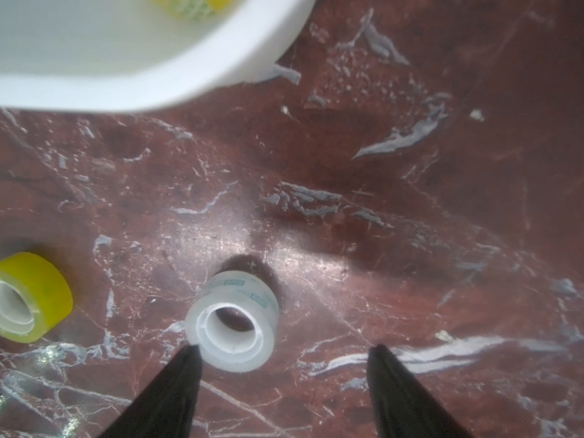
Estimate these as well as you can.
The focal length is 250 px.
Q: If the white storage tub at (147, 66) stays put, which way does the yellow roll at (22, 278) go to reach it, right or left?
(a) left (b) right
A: (b)
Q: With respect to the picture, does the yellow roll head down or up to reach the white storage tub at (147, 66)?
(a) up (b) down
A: (a)
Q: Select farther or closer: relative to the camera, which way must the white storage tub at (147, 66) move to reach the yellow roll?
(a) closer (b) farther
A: (b)
